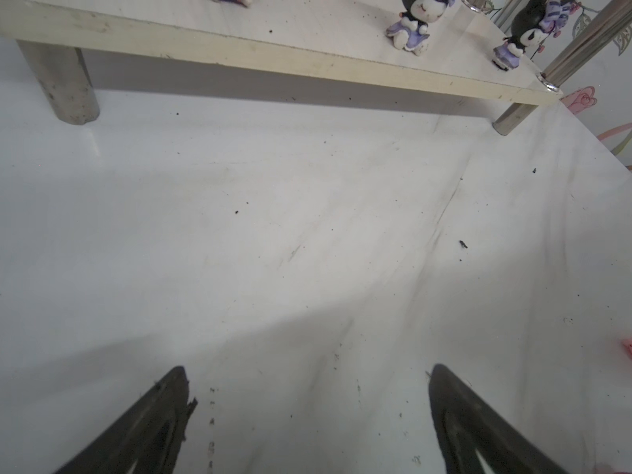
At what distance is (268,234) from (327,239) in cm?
4.1

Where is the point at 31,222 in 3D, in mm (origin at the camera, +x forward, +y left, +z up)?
(125, 138, 6)

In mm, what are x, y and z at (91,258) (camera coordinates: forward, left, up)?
(127, 110, -9)

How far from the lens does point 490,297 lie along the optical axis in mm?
211

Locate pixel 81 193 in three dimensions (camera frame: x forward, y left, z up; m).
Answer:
(0.139, 0.125, 0.022)

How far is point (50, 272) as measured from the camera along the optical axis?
0.391 ft

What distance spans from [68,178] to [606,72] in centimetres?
87.0

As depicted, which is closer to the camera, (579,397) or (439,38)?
(579,397)

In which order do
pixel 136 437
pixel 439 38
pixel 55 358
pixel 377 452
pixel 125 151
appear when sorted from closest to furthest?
pixel 136 437 → pixel 55 358 → pixel 377 452 → pixel 125 151 → pixel 439 38

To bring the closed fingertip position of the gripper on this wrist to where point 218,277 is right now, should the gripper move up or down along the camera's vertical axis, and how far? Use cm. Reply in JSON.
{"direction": "up", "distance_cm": 2.8}

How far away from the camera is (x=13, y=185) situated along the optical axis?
129 mm

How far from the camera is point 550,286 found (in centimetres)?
24.5

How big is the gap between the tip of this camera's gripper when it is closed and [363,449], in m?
0.065

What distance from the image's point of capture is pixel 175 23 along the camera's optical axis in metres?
0.126

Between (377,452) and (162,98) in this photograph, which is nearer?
(377,452)

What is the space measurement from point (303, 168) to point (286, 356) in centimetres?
12.6

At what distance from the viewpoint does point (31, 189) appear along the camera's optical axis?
131mm

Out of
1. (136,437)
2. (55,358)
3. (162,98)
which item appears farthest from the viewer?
(162,98)

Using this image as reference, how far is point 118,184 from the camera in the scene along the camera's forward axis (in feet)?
0.487

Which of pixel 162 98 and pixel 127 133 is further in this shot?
pixel 162 98

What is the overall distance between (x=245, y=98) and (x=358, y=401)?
21.8cm

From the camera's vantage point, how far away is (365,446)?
0.133 metres

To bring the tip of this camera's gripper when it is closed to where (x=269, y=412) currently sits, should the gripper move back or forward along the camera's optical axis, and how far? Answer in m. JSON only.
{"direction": "forward", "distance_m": 0.030}

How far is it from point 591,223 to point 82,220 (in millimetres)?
500

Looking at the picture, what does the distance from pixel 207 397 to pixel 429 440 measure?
0.381 feet

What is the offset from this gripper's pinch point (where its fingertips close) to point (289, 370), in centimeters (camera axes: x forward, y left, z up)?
(4.1, 1.1, -1.5)

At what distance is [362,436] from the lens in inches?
5.31
